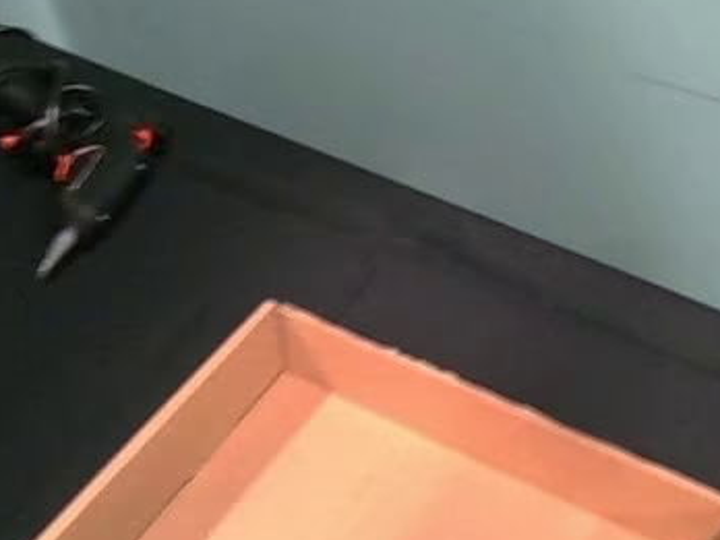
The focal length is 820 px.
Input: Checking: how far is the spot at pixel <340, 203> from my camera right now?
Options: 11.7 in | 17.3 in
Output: 17.3 in
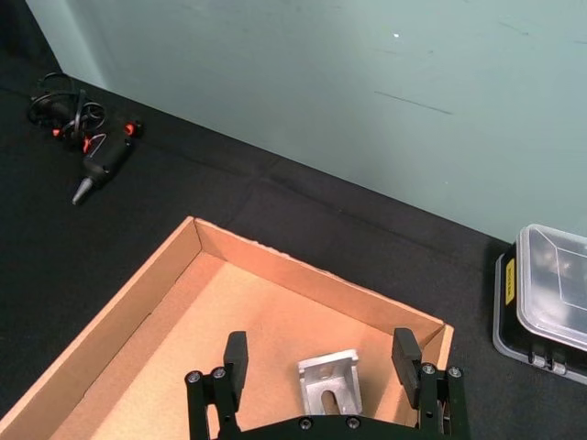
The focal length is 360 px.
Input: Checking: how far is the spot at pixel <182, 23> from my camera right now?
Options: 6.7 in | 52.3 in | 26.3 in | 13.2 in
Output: 26.3 in
